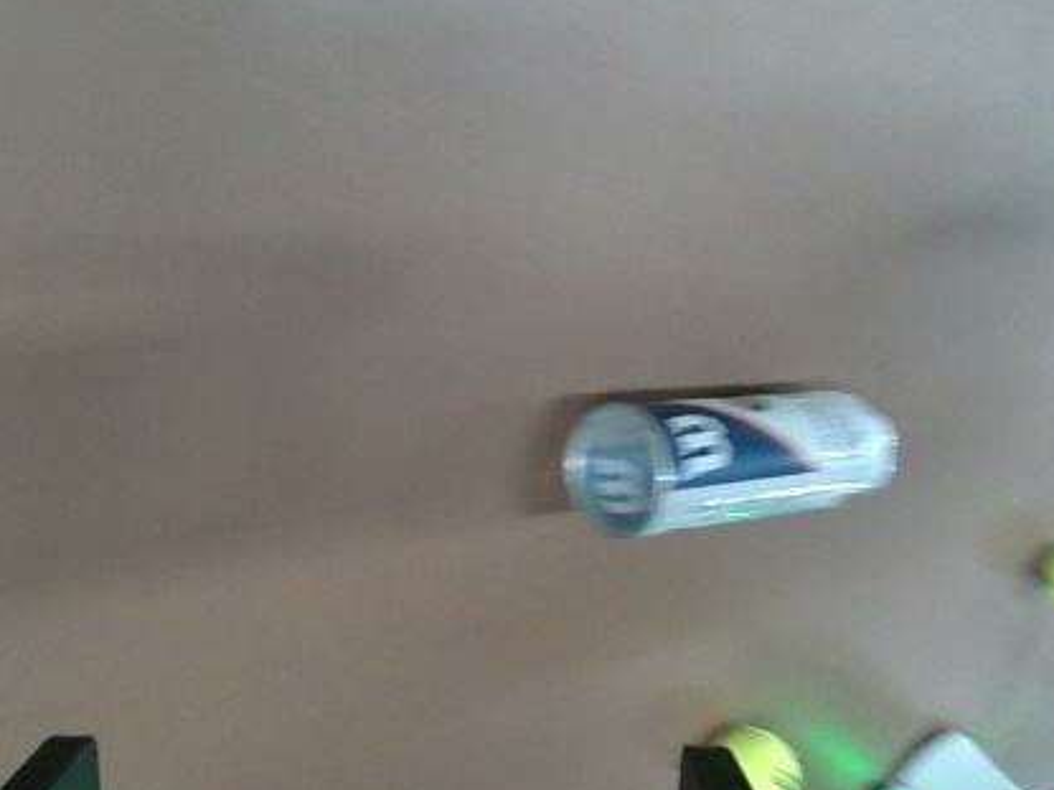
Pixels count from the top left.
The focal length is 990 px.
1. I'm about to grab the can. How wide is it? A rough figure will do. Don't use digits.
seven centimetres
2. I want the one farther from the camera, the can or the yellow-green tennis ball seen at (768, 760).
the yellow-green tennis ball
